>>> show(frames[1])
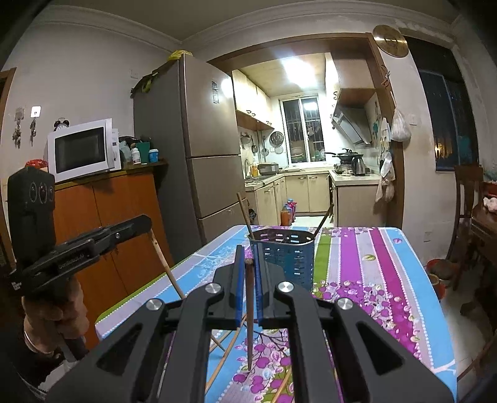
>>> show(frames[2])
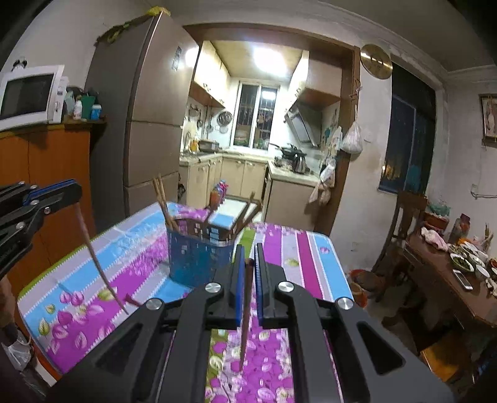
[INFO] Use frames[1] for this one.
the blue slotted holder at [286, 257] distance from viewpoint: 0.4 m
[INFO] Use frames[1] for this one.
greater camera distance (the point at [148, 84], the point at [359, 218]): the point at [359, 218]
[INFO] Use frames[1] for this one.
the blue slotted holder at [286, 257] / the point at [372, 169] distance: 2.2 m
